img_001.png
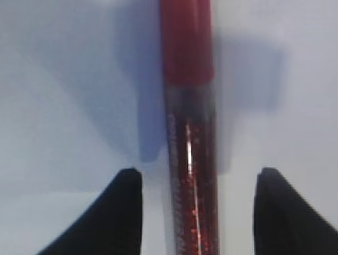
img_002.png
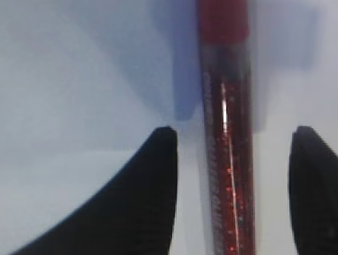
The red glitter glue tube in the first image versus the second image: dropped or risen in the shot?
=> Dropped
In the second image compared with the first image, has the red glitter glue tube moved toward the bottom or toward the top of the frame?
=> Toward the top
